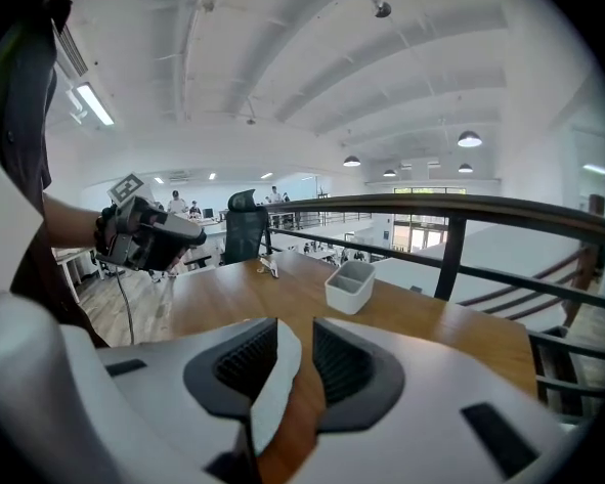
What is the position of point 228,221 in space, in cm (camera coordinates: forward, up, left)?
(132.0, 18.9, 67.7)

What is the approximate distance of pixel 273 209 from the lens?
3.864ft

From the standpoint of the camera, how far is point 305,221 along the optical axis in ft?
19.941

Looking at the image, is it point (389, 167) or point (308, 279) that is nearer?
point (308, 279)

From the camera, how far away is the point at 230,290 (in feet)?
1.561

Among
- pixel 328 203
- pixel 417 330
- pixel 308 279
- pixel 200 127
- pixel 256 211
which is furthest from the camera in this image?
pixel 200 127

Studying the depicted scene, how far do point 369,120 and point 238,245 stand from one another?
5038mm

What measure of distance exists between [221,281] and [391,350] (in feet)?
1.961

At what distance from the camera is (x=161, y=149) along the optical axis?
8.732ft

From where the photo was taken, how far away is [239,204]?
121.4 cm

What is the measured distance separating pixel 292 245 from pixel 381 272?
11.094 feet

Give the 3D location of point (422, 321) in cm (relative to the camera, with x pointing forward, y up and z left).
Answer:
(28.1, -18.1, -27.5)

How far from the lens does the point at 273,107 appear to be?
3234 millimetres

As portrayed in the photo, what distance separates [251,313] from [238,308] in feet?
0.156

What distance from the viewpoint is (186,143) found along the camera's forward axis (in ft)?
9.763

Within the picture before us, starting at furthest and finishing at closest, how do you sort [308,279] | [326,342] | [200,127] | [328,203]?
[200,127], [328,203], [308,279], [326,342]

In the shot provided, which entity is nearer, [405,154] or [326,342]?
[326,342]

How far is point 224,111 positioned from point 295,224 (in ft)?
13.607

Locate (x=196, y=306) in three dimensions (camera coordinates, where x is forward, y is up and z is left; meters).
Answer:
(0.378, -0.193, 0.312)

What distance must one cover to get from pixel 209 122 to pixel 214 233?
3.590 metres

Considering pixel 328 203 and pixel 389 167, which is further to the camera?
pixel 389 167

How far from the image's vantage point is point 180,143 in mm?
2887

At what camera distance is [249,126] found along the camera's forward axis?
11.823ft
